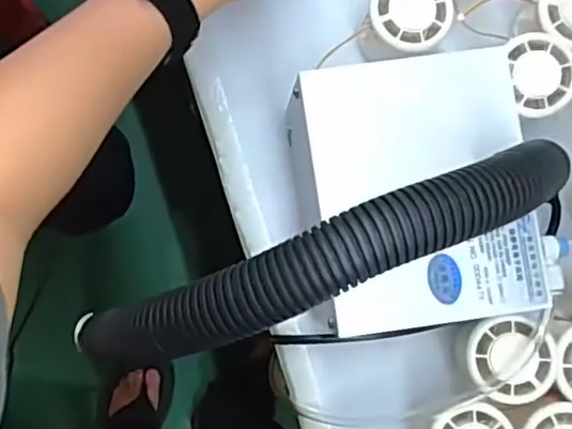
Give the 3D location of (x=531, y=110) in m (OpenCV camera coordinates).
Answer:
(0.167, -0.071, 0.461)

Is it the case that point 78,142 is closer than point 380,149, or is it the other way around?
point 78,142

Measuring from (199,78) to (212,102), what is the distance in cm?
2.1

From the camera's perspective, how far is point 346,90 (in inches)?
15.43

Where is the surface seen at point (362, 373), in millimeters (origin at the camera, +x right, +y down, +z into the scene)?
(54, 113, 483)

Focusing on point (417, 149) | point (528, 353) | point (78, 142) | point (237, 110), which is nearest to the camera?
point (78, 142)

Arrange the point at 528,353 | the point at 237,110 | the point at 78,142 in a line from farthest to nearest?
the point at 237,110
the point at 528,353
the point at 78,142

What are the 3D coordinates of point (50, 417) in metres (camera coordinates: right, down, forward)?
(-0.403, 0.346, 1.136)

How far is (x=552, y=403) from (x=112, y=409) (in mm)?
872

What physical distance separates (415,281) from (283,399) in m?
0.128

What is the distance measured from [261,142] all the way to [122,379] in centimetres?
80.1

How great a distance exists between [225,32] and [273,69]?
0.047 metres

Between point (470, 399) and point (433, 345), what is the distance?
56 millimetres

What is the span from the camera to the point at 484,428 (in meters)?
0.434

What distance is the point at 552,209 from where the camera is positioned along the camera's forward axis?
49.2 cm

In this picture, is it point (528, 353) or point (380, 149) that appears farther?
point (528, 353)

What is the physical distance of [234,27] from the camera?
49.5 cm

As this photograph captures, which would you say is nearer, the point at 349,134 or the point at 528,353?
the point at 349,134

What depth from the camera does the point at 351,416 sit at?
0.486m

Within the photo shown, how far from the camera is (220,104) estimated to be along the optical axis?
0.493 meters

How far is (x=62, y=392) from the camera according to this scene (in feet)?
3.770

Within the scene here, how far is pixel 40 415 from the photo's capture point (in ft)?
3.701

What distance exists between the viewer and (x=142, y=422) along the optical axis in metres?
1.201
